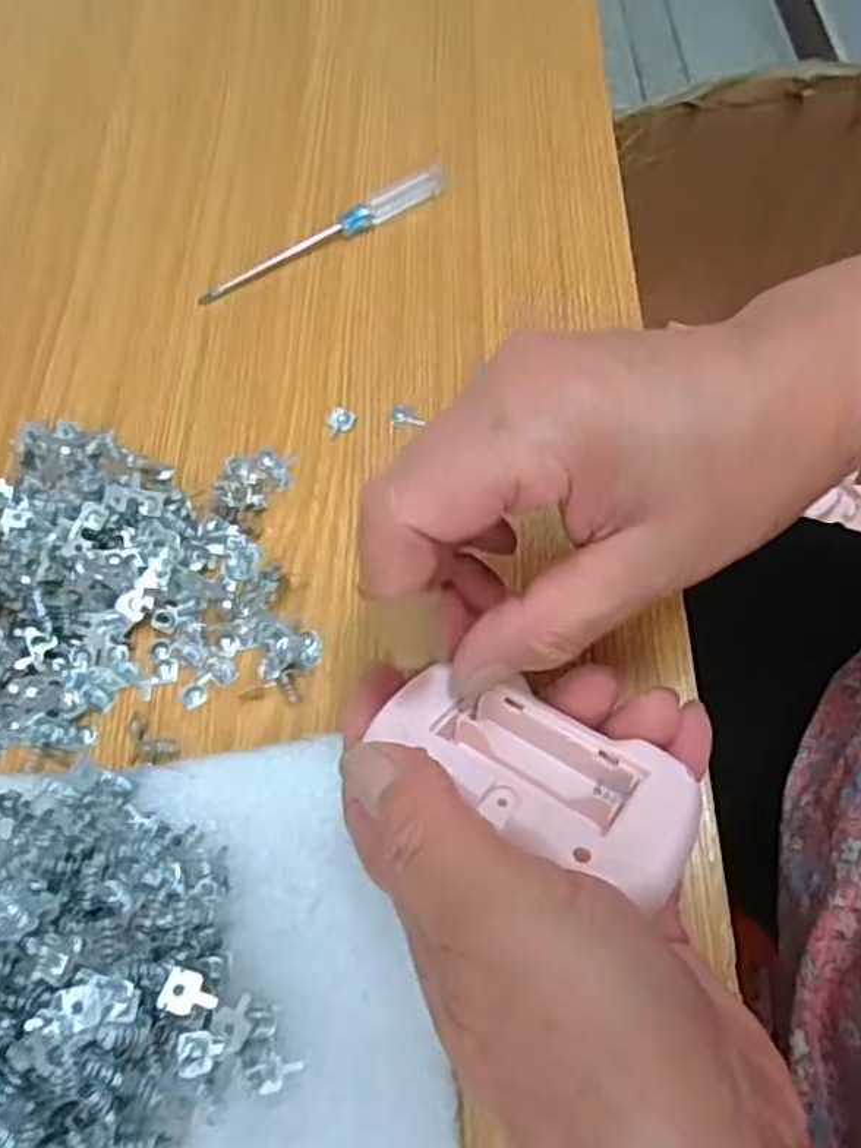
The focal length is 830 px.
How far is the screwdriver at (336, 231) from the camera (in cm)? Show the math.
Opposite edges: (200, 304), (445, 173)
Actual span across the view ≈ 12.3 cm
Span in pixels = √((445 - 200)² + (304 - 173)²) = 278 px
Distance from the camera = focal length · actual span / span in pixels = 830 · 12.3 / 278 = 36.7 cm
